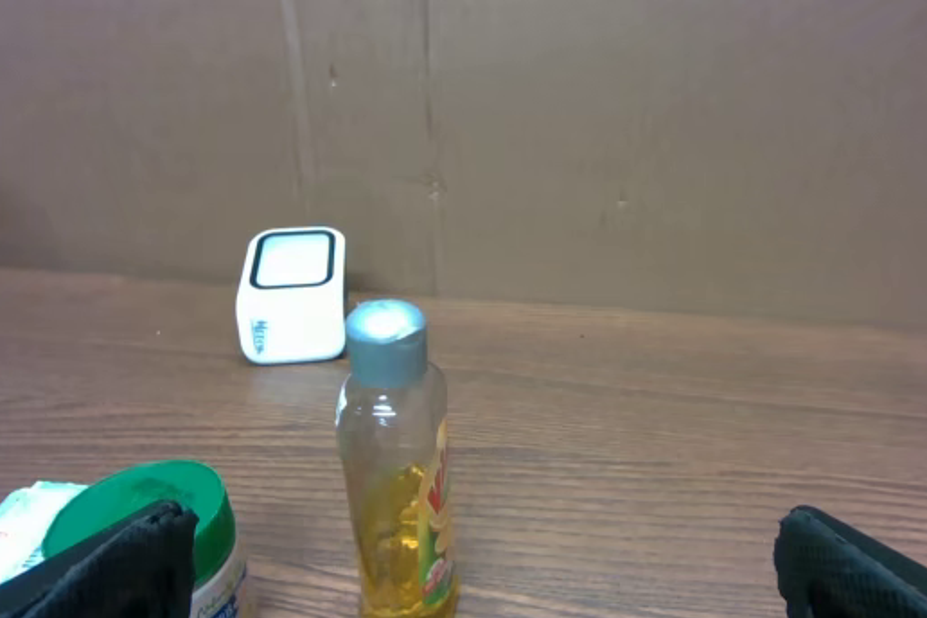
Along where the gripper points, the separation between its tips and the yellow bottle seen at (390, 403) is 12 cm.
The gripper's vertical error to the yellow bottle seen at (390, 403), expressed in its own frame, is 5 cm down.
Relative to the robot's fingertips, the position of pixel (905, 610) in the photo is lower.
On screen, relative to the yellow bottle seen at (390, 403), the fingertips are lower.
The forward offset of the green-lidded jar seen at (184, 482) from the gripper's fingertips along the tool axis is 13 cm.
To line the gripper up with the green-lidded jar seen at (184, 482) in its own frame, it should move 14 cm left and 10 cm down.
